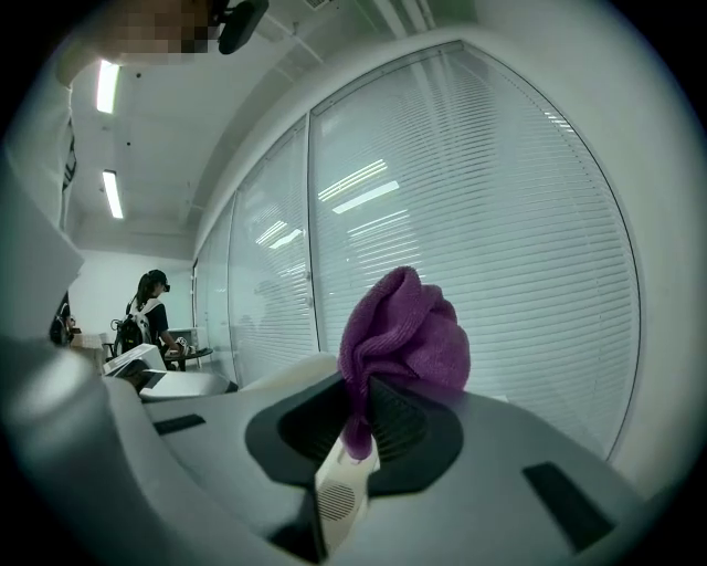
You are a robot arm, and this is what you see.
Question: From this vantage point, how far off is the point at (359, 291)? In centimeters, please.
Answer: It's 57.7 cm away.

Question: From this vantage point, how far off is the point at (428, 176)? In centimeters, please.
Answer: Depth: 45.5 cm.

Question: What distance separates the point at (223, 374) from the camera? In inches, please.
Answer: The point at (223, 374) sits about 55.4 in away.

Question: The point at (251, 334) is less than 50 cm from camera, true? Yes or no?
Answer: No.

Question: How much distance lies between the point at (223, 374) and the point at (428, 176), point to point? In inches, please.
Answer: Best guess: 91.6 in.

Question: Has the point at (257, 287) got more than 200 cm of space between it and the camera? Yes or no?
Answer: No.

